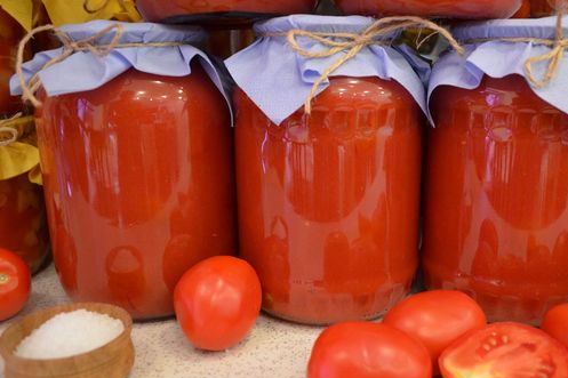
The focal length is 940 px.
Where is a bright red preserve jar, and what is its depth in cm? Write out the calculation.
Location: (134, 162)
Edges: (129, 23), (138, 318)
Size in pixels = √((138 − 129)² + (318 − 23)²) = 295 px
Actual size ≈ 16.5 cm
Depth = focal length × actual size / size in pixels = 940 × 16.5 / 295 = 52.6 cm
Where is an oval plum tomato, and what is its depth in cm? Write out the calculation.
Location: (437, 319)
Edges: (383, 322), (485, 315)
Size in pixels = √((485 − 383)² + (322 − 315)²) = 102 px
Actual size ≈ 5.1 cm
Depth = focal length × actual size / size in pixels = 940 × 5.1 / 102 = 47.0 cm
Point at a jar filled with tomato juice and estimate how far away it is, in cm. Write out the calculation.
Location: (328, 174)
Edges: (314, 16), (340, 320)
Size in pixels = √((340 − 314)² + (320 − 16)²) = 305 px
Actual size ≈ 16.9 cm
Depth = focal length × actual size / size in pixels = 940 × 16.9 / 305 = 52.1 cm
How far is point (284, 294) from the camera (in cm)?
53.8
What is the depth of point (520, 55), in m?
0.49
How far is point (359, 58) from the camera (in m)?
0.50
